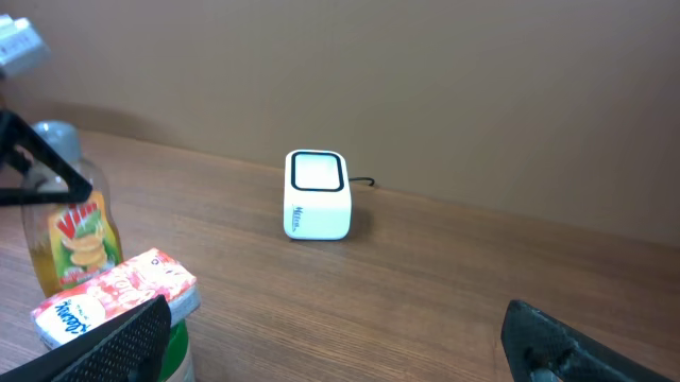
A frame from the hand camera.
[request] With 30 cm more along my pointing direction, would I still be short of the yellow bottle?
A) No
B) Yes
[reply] A
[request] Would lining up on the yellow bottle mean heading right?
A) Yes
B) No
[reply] B
